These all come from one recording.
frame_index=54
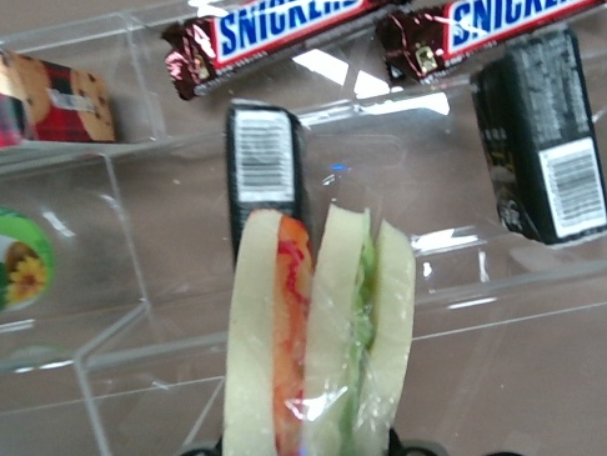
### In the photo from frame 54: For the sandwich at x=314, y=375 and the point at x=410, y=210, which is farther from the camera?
point at x=410, y=210

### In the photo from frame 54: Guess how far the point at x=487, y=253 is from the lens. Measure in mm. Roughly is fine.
304

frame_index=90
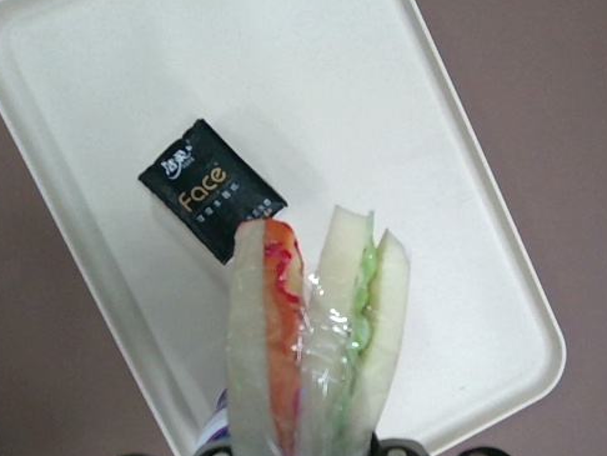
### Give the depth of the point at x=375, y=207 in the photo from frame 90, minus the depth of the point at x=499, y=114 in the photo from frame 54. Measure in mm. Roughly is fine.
149

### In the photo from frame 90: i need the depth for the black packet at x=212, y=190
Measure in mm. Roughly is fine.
294

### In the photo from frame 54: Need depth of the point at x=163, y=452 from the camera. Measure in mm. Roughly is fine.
335

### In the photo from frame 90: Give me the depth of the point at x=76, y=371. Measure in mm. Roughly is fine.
316

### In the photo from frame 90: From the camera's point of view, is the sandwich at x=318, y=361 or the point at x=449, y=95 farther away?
point at x=449, y=95

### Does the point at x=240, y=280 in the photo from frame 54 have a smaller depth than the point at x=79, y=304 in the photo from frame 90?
Yes

